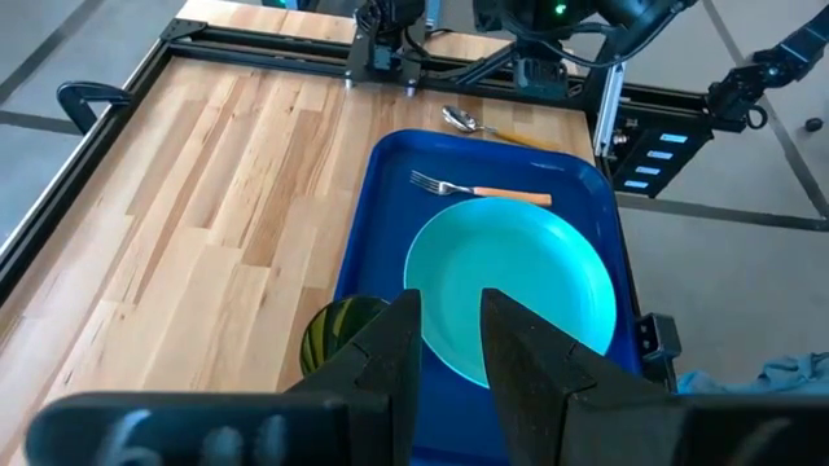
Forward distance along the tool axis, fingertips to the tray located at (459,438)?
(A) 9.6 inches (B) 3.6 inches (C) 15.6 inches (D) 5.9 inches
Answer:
A
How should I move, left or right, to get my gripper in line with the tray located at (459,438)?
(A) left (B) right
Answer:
B
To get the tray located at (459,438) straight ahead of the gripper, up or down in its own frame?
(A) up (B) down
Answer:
B
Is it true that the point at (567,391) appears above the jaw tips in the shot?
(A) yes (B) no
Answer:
B
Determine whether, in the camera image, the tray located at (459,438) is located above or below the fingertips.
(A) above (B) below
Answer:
B
